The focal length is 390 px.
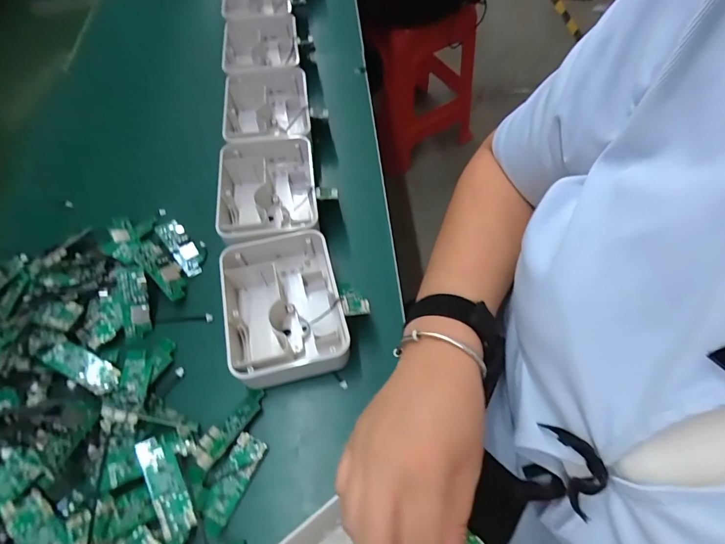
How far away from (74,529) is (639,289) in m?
0.362

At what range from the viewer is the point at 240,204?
0.469 meters

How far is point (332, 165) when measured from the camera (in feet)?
1.721

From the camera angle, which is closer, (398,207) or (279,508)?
(279,508)

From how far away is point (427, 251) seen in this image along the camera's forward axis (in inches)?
63.40

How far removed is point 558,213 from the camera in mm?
247

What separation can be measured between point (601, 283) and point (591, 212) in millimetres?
43

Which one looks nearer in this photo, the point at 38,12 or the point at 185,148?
the point at 38,12

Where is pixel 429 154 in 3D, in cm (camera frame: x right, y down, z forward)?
(24.1, -42.1, 141.3)

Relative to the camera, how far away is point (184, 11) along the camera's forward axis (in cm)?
91.1

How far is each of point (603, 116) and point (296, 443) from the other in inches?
12.42

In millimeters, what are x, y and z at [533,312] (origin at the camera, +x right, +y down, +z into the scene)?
(110, 26, 254)

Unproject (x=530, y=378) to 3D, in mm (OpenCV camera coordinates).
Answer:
(120, 76, 281)

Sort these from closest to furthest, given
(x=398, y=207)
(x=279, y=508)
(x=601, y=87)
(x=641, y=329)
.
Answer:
1. (x=641, y=329)
2. (x=601, y=87)
3. (x=279, y=508)
4. (x=398, y=207)

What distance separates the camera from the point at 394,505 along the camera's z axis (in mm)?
210

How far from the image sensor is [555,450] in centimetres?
23.3

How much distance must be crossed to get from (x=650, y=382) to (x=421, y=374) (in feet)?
0.399

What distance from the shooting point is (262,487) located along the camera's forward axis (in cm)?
30.6

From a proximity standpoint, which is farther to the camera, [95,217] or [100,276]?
[95,217]

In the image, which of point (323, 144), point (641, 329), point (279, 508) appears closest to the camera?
point (641, 329)

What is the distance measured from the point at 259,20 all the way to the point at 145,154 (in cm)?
75.2

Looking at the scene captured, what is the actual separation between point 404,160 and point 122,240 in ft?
3.683

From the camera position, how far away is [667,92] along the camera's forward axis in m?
0.187
